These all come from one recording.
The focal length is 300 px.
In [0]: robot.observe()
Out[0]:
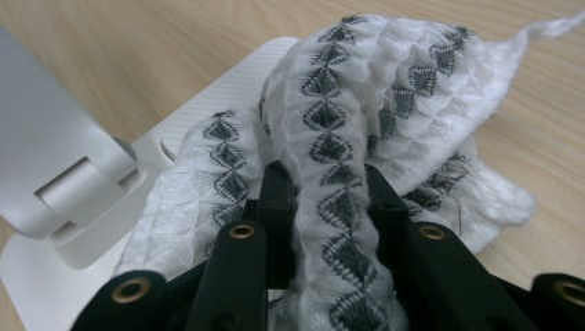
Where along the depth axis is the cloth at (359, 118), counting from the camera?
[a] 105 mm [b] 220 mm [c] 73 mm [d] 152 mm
[c] 73 mm
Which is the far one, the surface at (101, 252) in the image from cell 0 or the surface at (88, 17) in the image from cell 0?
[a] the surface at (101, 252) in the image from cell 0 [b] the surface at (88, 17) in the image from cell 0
[b] the surface at (88, 17) in the image from cell 0
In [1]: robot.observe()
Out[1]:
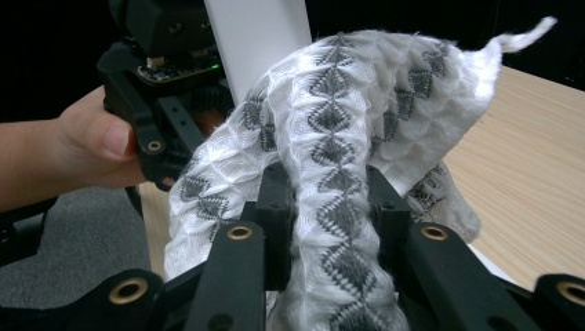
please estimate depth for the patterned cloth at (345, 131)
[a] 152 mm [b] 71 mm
[b] 71 mm
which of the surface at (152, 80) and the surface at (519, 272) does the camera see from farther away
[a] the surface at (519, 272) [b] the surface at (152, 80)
[a] the surface at (519, 272)
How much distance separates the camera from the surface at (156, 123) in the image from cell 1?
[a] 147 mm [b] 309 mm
[a] 147 mm
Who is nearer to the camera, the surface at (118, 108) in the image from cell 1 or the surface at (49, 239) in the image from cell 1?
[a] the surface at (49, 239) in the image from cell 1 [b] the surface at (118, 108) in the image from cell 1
[b] the surface at (118, 108) in the image from cell 1
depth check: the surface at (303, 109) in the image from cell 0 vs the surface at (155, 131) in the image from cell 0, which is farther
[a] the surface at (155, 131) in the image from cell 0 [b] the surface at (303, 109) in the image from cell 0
[a] the surface at (155, 131) in the image from cell 0
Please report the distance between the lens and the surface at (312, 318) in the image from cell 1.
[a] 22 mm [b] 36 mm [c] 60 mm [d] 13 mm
[c] 60 mm
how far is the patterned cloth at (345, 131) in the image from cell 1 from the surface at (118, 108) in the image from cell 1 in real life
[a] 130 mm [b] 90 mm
[a] 130 mm
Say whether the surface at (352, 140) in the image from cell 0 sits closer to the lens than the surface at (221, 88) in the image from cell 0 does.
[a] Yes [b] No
[a] Yes
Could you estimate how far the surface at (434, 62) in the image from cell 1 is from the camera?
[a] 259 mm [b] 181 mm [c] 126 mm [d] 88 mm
[d] 88 mm
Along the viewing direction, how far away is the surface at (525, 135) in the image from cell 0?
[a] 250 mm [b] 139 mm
[b] 139 mm
